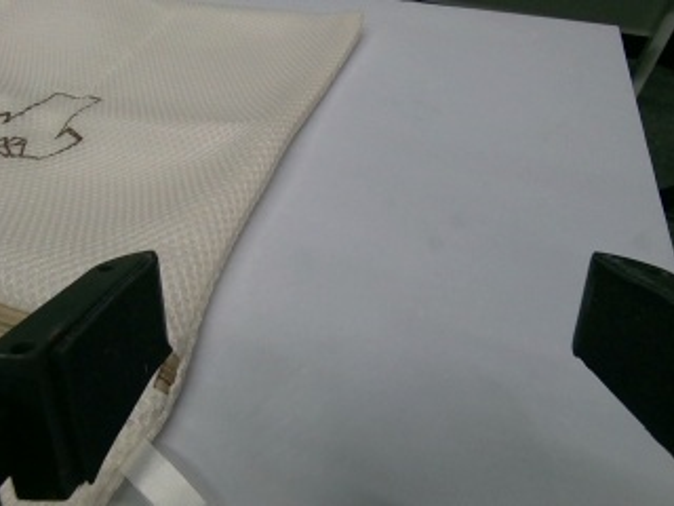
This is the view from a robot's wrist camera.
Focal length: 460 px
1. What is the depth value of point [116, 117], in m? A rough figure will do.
Point [116, 117] sits about 0.26 m away.
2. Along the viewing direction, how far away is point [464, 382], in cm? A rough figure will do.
About 16 cm.
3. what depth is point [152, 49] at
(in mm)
Its depth is about 313 mm.
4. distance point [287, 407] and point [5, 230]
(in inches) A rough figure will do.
Close to 6 in.
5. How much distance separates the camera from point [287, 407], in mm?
It's 154 mm away.
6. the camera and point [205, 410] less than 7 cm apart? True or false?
False
